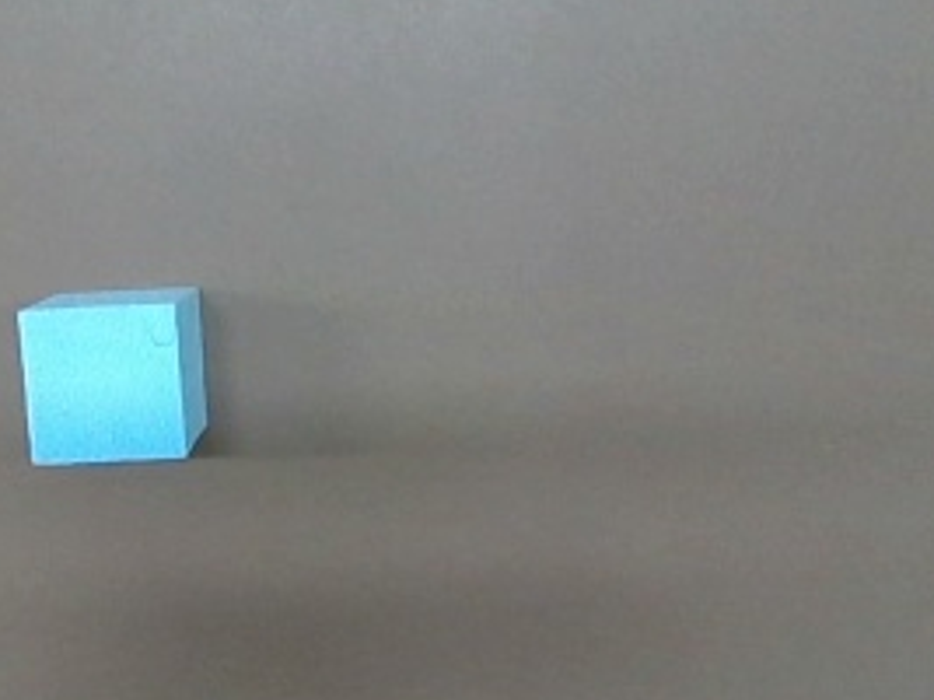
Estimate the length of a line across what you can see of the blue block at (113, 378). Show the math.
Real size ≈ 6.7 cm
Endpoints: (108, 292), (118, 463)
Size in pixels = √((118 - 108)² + (463 - 292)²) = 171 px
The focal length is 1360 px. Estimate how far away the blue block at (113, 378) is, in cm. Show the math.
Distance = focal length · real size / size in pixels = 1360 · 6.7 / 171 = 53.3 cm
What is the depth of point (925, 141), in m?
0.546
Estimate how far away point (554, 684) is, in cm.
59.6
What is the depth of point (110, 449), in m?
0.526
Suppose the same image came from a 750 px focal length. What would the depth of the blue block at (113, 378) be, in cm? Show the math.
Distance = focal length · real size / size in pixels = 750 · 6.7 / 171 = 29.4 cm
